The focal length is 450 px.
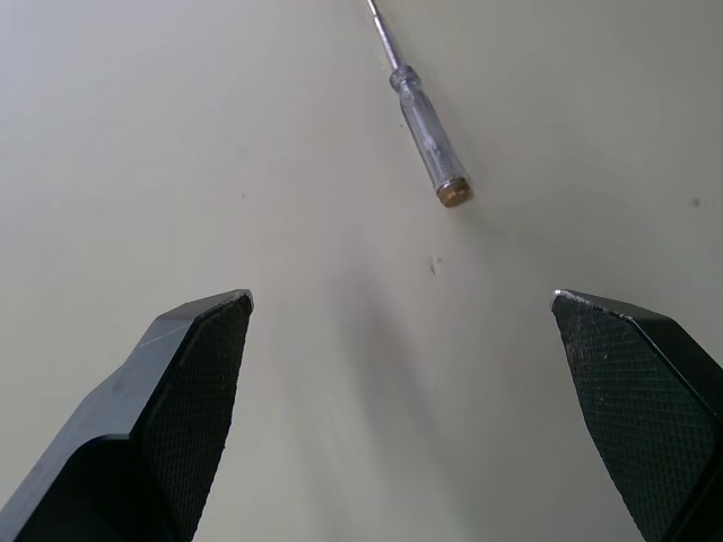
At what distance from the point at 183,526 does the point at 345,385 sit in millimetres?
89

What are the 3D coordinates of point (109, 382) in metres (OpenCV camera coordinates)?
(-0.035, 0.016, 0.062)

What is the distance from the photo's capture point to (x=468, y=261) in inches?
6.50

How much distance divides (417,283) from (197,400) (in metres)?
0.106

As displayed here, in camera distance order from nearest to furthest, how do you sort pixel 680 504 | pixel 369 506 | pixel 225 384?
pixel 680 504, pixel 225 384, pixel 369 506

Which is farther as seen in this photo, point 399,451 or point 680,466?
point 399,451

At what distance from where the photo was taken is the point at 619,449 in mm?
76

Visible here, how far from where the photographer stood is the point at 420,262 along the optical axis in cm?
16.7

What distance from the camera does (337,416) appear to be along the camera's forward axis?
0.148 m

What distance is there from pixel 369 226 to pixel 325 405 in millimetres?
69

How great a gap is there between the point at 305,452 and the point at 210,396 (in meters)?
0.077

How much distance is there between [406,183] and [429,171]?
11mm

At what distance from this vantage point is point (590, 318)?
0.284ft

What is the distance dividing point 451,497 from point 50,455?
11.5 centimetres

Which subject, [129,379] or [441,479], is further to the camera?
[441,479]

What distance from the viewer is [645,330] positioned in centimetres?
7.1

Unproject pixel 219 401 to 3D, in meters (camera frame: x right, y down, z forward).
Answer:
(-0.026, 0.024, 0.080)

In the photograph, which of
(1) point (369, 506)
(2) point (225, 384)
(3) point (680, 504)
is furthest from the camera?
(1) point (369, 506)

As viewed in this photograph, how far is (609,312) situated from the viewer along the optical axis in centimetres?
8.0

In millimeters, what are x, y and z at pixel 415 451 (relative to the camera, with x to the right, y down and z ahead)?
(17, 59, 143)

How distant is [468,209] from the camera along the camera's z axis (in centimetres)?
17.2

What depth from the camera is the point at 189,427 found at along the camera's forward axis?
0.067 m

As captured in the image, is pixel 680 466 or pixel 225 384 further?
pixel 225 384
